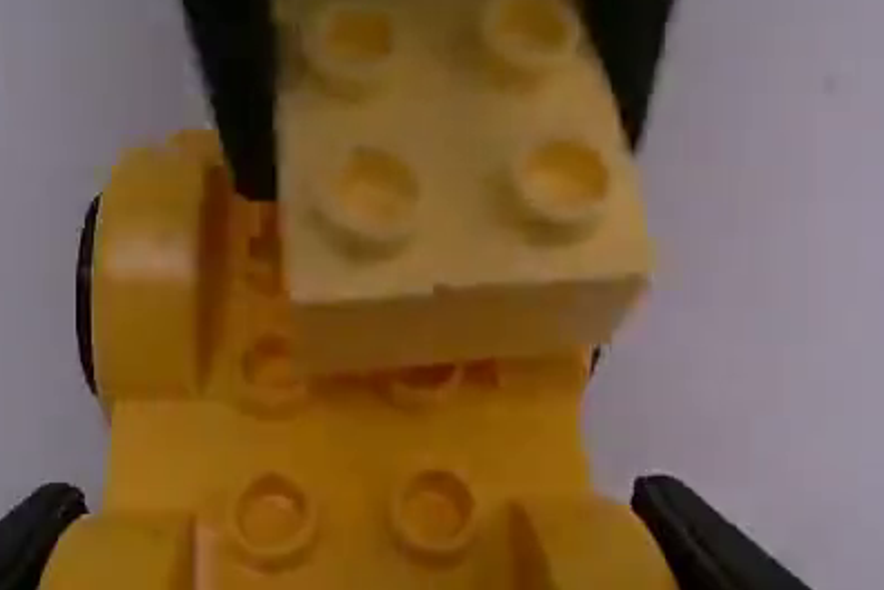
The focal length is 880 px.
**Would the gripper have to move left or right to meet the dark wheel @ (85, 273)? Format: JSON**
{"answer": "left"}

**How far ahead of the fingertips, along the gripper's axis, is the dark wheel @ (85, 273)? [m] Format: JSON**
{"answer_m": 0.010}

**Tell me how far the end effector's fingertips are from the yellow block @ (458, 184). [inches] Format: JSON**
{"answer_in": 1.6}

